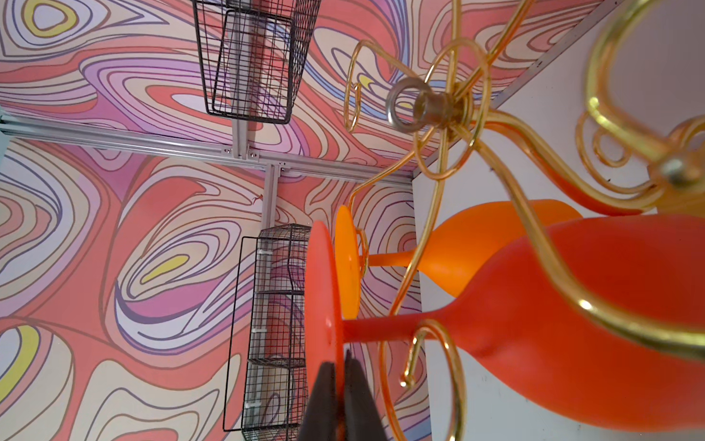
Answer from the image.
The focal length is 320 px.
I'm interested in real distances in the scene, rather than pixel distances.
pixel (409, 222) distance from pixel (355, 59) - 493 millimeters
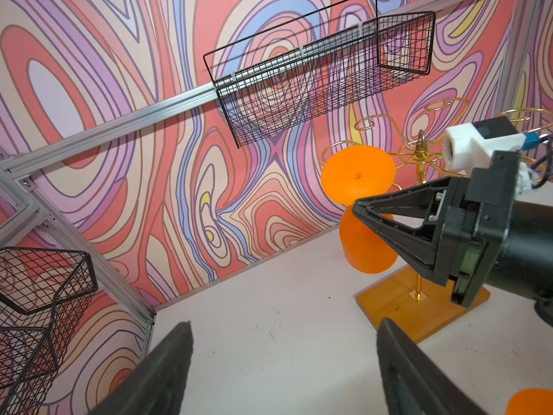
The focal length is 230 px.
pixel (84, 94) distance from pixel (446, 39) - 844 millimeters
